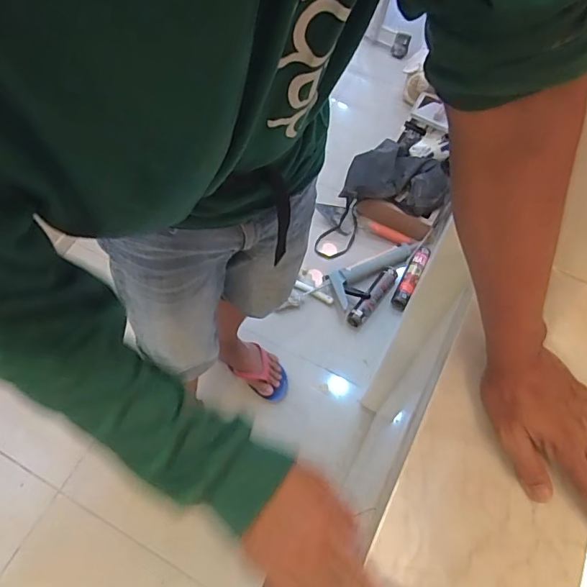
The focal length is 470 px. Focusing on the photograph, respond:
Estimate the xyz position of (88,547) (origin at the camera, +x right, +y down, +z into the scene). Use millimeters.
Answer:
(-489, 606, 1116)

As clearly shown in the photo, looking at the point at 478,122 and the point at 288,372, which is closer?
the point at 478,122

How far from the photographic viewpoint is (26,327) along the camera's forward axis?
0.330 meters

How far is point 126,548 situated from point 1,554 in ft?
0.928

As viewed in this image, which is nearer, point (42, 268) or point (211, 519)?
point (42, 268)

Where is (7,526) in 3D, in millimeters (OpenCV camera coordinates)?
(-687, 561, 1123)

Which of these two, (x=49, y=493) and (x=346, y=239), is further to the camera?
(x=346, y=239)

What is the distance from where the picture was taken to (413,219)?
1.426 metres

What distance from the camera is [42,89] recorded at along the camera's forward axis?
224mm

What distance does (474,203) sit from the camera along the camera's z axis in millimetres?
356

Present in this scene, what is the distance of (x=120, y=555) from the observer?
1113 millimetres

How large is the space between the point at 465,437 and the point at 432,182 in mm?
1107

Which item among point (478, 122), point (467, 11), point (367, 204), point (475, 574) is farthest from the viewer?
point (367, 204)

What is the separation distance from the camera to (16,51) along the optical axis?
206 millimetres

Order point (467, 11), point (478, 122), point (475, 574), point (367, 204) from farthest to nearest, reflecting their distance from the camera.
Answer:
point (367, 204) > point (475, 574) > point (478, 122) > point (467, 11)

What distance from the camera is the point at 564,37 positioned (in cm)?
26.1

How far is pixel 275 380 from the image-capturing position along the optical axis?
1281 millimetres

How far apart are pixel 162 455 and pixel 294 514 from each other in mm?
116

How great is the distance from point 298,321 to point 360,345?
7.59 inches

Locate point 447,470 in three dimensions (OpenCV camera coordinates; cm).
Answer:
(14.1, 16.3, 42.9)

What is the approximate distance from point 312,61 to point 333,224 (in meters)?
1.166

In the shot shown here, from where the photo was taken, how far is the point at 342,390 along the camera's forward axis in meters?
1.305

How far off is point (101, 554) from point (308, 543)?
3.209 feet
